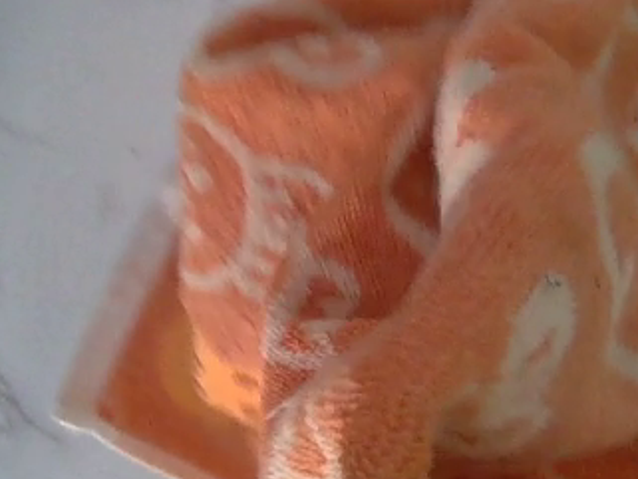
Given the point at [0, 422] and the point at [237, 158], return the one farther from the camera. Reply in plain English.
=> It would be the point at [0, 422].
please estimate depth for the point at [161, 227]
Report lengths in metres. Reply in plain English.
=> Estimated at 0.249m.
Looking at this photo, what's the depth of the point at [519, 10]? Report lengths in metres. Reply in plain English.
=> I'd say 0.162m.
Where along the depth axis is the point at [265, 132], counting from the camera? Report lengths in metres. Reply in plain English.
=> 0.187m.
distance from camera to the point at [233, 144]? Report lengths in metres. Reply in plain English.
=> About 0.193m from the camera.
